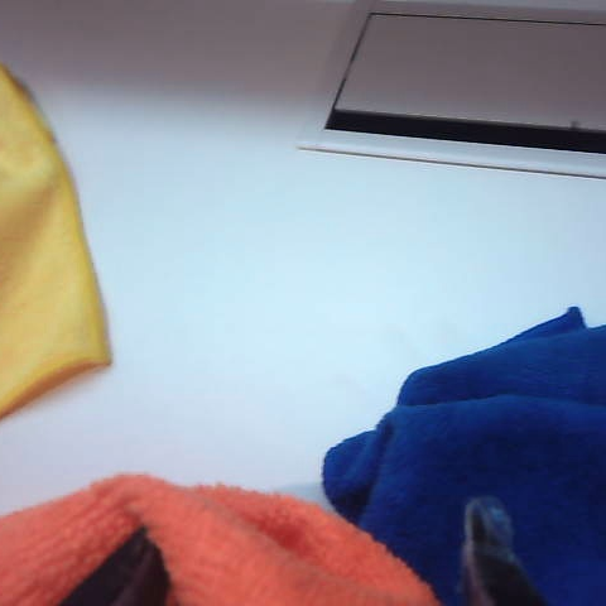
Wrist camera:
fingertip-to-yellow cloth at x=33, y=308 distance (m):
0.208
